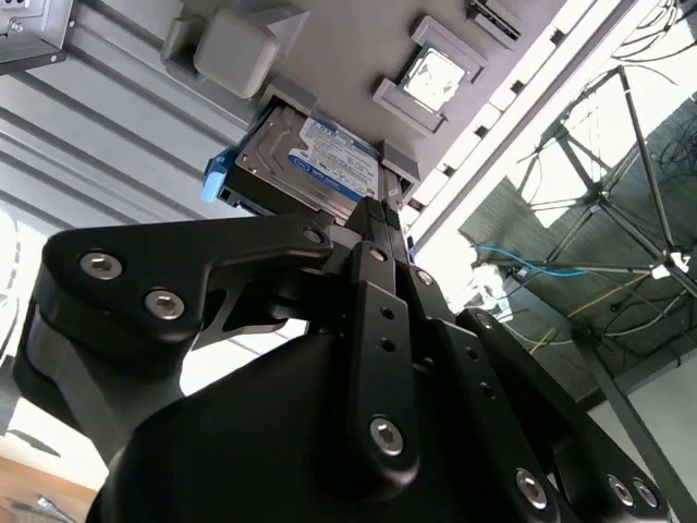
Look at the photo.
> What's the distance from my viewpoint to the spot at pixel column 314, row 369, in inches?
Approx. 3.2 in
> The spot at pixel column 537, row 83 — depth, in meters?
Approx. 0.319 m
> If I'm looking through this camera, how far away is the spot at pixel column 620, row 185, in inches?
Approx. 47.6 in
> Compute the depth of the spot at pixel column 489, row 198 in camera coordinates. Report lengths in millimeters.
Approx. 1266 mm
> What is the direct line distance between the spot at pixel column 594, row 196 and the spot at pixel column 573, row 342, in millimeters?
Approx. 550 mm
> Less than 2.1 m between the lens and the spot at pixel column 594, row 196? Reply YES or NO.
YES
